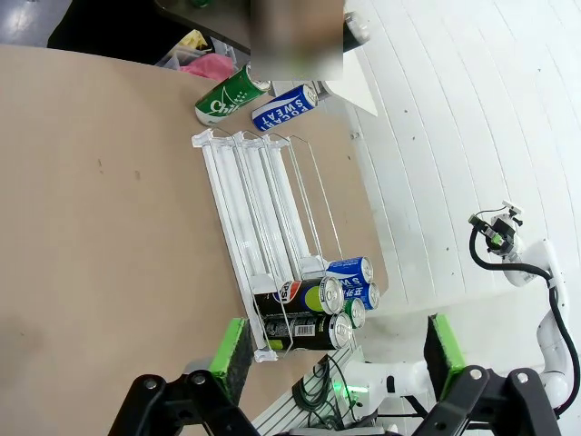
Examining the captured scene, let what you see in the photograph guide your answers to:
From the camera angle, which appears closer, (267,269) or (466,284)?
(267,269)

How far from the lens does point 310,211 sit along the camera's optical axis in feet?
2.459

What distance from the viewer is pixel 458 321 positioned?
178.7 cm

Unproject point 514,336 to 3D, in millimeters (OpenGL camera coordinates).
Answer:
(1376, -702, -1603)

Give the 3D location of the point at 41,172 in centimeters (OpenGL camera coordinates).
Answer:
(-28.1, 5.6, -29.6)

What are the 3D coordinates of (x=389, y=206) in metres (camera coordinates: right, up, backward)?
(0.623, 0.094, -1.984)

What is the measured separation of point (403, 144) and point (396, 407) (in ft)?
5.789

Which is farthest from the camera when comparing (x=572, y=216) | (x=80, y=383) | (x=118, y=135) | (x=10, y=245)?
(x=572, y=216)

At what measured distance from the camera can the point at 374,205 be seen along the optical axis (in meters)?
2.040

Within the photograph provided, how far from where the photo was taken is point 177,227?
44.4cm

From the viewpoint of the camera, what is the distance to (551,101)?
1383 millimetres

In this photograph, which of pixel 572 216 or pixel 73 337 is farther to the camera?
pixel 572 216

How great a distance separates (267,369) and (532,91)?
199.3 cm

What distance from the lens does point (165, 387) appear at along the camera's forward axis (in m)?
0.092

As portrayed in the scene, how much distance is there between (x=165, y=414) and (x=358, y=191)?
0.972 metres

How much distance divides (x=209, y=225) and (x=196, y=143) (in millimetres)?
132

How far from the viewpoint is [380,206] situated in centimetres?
201.7

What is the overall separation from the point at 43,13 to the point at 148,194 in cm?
149.2

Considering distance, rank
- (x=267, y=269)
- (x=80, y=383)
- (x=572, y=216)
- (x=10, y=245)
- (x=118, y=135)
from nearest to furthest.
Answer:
(x=10, y=245) < (x=80, y=383) < (x=118, y=135) < (x=267, y=269) < (x=572, y=216)

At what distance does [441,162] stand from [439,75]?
1.749 ft

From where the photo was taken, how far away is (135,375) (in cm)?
33.9

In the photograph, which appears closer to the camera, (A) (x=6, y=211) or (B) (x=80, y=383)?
(A) (x=6, y=211)

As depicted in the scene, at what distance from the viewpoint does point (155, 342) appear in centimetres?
37.4
